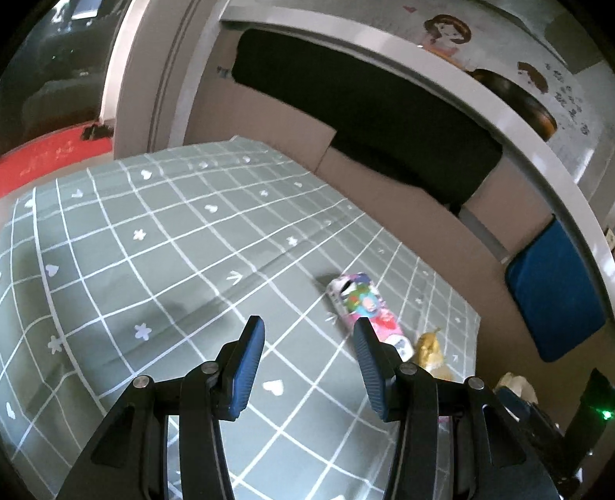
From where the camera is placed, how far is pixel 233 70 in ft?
1.583

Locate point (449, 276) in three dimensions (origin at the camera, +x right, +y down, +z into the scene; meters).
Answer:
(0.293, 0.052, 0.428)

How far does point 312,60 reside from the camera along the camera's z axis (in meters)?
0.386

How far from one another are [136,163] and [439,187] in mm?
488

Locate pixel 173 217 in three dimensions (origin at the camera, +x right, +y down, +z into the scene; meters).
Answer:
(-0.143, -0.036, 0.227)

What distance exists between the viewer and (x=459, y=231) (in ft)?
1.281

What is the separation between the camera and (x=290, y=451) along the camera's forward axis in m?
0.121

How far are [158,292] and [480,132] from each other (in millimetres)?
503

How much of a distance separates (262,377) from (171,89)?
761 millimetres

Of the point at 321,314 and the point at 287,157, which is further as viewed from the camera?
the point at 287,157

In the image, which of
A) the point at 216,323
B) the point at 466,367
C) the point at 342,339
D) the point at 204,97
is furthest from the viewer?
the point at 204,97

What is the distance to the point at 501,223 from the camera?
1.107 ft

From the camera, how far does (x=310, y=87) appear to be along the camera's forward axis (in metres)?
0.418

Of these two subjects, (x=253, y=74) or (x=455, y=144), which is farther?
(x=253, y=74)

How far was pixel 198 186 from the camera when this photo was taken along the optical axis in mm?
284

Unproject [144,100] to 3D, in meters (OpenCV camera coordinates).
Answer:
(-0.473, -0.443, 0.474)

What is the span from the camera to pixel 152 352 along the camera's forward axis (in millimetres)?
126

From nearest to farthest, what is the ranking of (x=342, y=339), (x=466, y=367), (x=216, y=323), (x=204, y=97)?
(x=216, y=323) → (x=342, y=339) → (x=466, y=367) → (x=204, y=97)

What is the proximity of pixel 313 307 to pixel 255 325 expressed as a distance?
0.430ft

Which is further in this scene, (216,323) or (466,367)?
(466,367)

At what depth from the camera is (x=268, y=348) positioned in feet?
0.583

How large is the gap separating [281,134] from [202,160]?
237mm

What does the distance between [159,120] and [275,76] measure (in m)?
0.395
